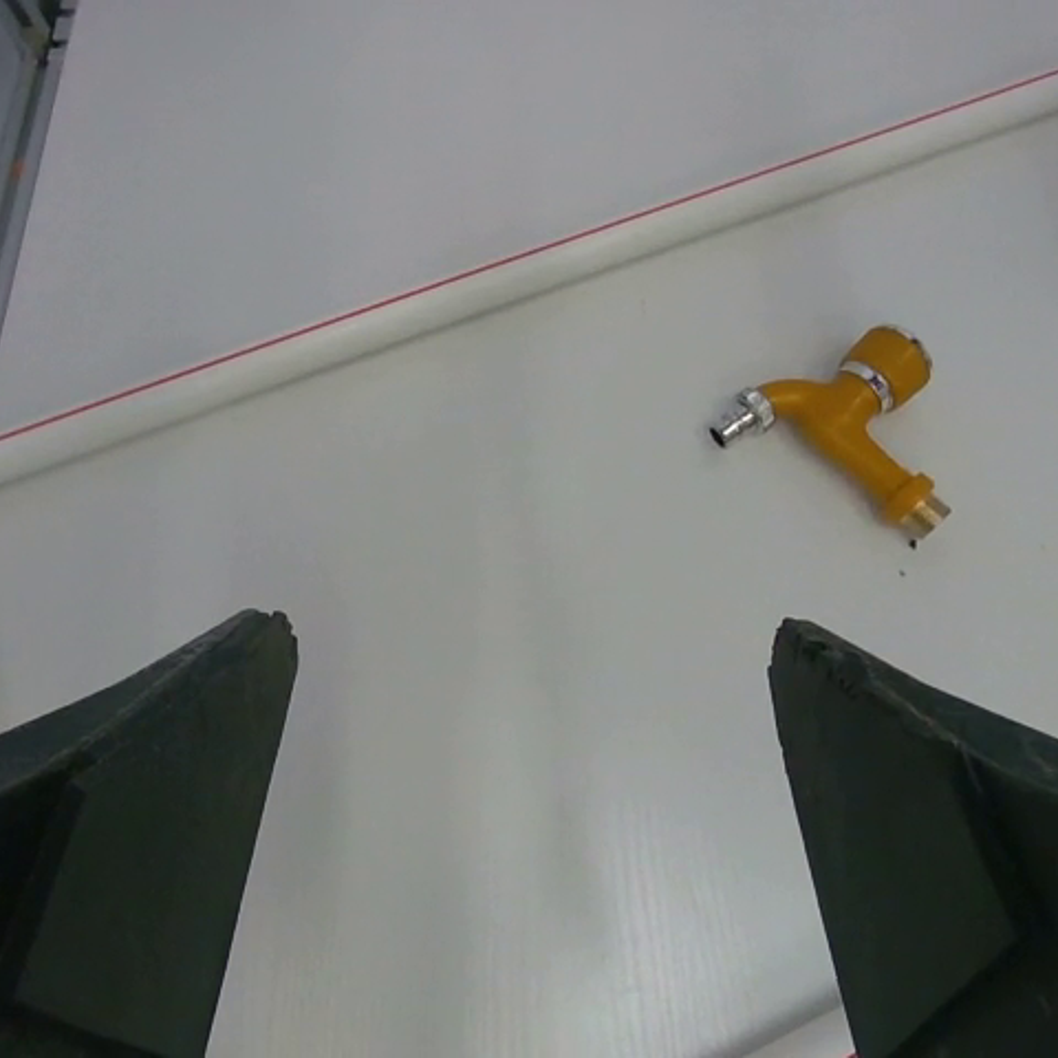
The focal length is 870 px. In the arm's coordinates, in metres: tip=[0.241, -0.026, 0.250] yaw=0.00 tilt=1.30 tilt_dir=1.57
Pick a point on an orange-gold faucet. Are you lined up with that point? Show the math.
Orange-gold faucet: at (887, 364)
Going straight down, the gripper lands at: (535, 806)
Gap right in the image ≈ 0.168 m
Gap up in the image ≈ 0.196 m
Image right, in the arm's axes = (cos(yaw), sin(yaw)) = (cos(0.00), sin(0.00)) = (1.000, 0.000)
Image up, in the arm's axes = (-sin(yaw), cos(yaw)) = (0.000, 1.000)
Move = gap right × image right + gap up × image up = 0.168 × (1.000, 0.000) + 0.196 × (0.000, 1.000) = (0.168, 0.196) m
Target = tip + move = (0.241, -0.026) + (0.168, 0.196) = (0.409, 0.170) m
Distance to move = √(0.168² + 0.196²) = 0.258 m
Lined up (within 0.02 m)? 0.258 ≥ 0.02, so no
